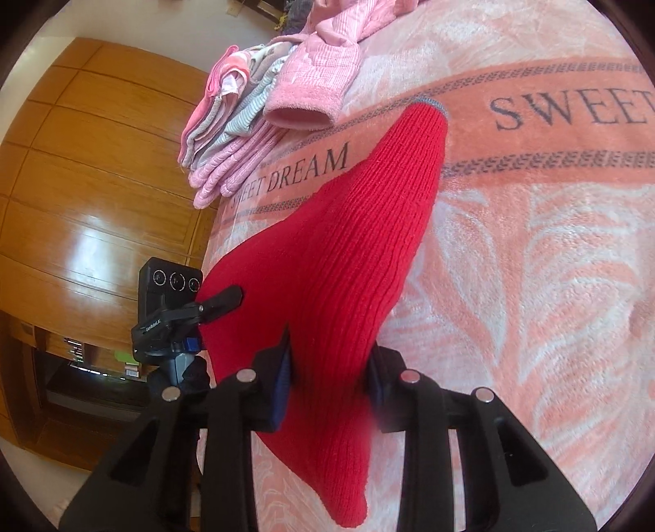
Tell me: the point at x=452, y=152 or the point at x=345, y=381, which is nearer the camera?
the point at x=345, y=381
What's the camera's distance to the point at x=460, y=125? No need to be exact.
I'd estimate 7 in.
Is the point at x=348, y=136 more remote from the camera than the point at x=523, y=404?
Yes.
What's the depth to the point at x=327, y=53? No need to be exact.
That's 11 in.
